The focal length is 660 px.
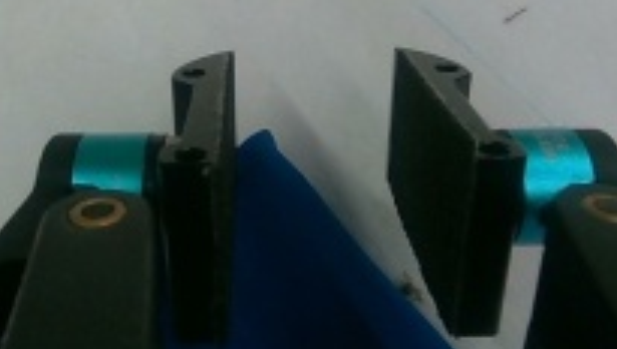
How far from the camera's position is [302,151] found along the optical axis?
12.0 centimetres

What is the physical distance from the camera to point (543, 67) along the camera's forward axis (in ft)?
0.40

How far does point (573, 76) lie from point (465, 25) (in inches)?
0.84

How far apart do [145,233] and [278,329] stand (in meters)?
0.05

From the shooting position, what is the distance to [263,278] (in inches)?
4.43

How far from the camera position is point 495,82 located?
0.12 m

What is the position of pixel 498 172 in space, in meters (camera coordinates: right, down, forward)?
(0.021, 0.000, 0.074)

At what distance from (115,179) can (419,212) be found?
0.04 m

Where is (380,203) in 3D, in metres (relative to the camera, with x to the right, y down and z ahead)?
(0.012, 0.005, 0.116)

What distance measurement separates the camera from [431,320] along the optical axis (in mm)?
109

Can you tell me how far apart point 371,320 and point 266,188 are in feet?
0.09

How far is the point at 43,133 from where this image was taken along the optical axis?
0.12 metres

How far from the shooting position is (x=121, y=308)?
5.7 centimetres

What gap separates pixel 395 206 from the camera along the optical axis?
0.11 metres

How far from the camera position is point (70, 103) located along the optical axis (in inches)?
4.93

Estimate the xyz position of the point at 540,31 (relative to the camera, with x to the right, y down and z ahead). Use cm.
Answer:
(4.3, -2.7, 12.5)

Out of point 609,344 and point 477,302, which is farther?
point 477,302

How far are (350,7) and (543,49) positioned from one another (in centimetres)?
3.7

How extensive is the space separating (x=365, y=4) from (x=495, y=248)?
0.07 metres
